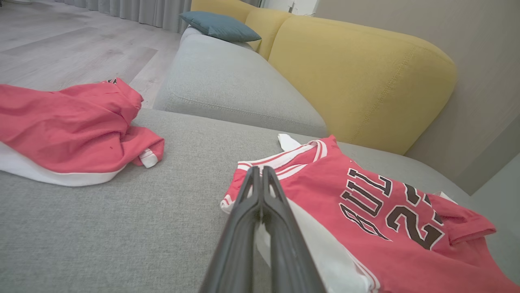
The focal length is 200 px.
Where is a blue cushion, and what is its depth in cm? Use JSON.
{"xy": [219, 27], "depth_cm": 137.8}
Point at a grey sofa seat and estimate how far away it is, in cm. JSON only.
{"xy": [101, 228], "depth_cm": 15.9}
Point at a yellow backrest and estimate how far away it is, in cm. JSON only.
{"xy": [365, 81], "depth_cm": 62.7}
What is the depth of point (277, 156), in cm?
28.7
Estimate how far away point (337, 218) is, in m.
0.23
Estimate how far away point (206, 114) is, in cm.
52.9
